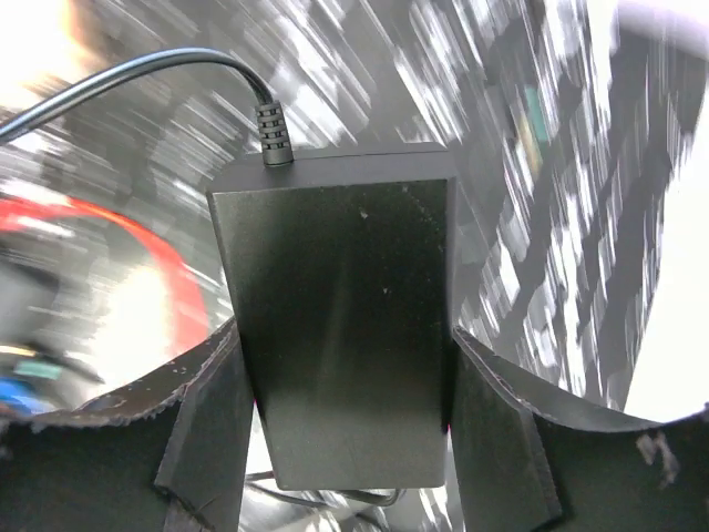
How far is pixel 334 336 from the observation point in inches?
4.62

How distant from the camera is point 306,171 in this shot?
10.8 centimetres

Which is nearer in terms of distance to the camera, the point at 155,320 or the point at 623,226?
the point at 155,320

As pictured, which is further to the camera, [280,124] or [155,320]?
[155,320]

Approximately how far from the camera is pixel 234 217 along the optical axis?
102mm

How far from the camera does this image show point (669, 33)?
42.3 cm

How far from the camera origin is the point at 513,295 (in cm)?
41.6

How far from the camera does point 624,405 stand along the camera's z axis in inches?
16.73

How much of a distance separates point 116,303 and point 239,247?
1.119ft

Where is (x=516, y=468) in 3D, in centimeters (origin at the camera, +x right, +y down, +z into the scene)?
(2.5, 3.2, 7.0)

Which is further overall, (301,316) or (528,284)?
(528,284)

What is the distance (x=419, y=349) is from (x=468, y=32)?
1.295ft

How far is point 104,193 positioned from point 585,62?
472 mm

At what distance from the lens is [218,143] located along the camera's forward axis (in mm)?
394

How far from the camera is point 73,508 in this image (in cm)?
4.9

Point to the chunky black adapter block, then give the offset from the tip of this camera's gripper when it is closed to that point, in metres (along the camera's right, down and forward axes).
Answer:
(338, 321), offset (-0.004, -0.006, -0.034)

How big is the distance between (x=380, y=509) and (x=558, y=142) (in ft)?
1.283

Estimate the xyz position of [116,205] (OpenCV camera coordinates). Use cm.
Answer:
(-21.8, -5.9, 38.7)
